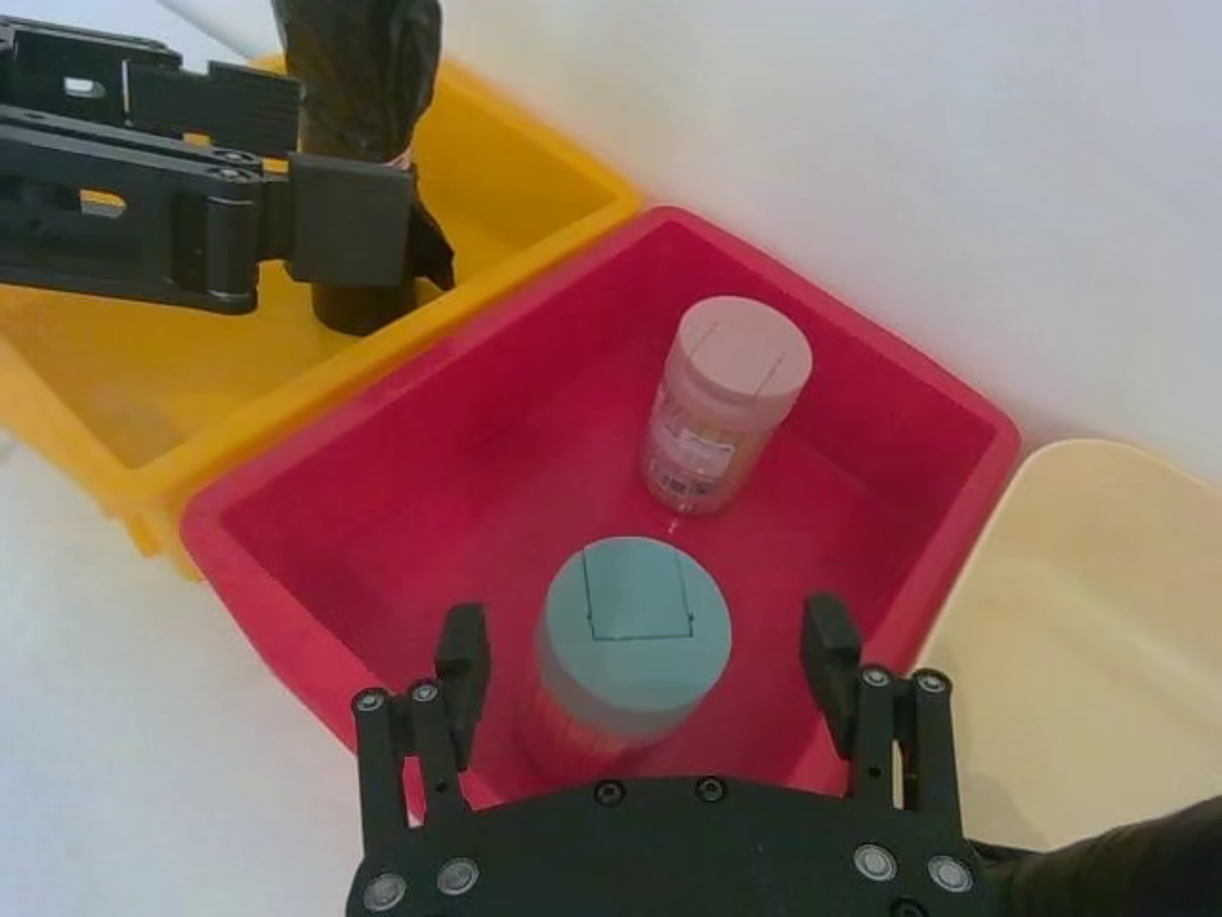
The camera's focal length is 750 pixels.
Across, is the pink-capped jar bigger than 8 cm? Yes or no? No
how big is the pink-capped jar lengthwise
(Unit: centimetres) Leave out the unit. 8.7
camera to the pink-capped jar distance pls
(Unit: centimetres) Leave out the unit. 25.9
